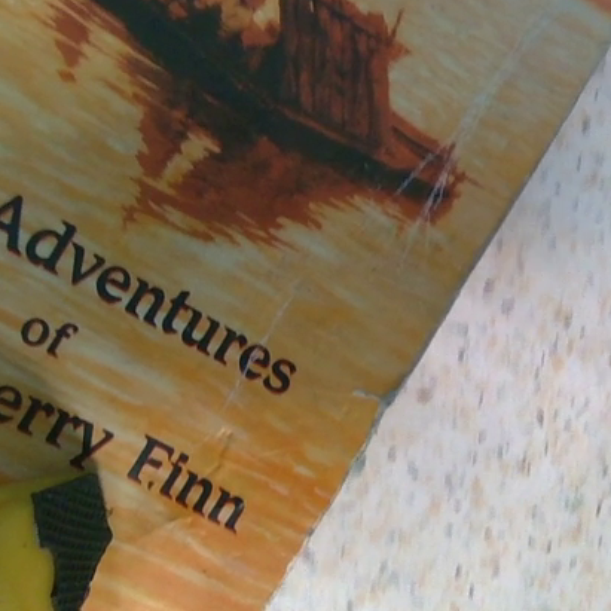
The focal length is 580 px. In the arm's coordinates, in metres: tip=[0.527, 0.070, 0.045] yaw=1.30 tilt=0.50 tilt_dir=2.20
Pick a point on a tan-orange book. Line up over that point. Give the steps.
Tan-orange book: pixel (146, 237)
Spot straight below the gripper: (348, 489)
Error right in the image ≈ -0.032 m
Error up in the image ≈ 0.043 m
Image right, in the arm's axes = (cos(yaw), sin(yaw)) = (cos(1.30), sin(1.30)) = (0.267, 0.964)
Image up, in the arm's axes = (-sin(yaw), cos(yaw)) = (-0.964, 0.267)
Move = error right · image right + error up · image up = -0.032 · (0.267, 0.964) + 0.043 · (-0.964, 0.267) = (-0.050, -0.019) m
New position = tip + move = (0.527, 0.070) + (-0.050, -0.019) = (0.477, 0.051) m
Distance to move = √((-0.050)² + (-0.019)²) = 0.053 m
Lined up to begin with (within 0.02 m)? 0.053 ≥ 0.02, so no
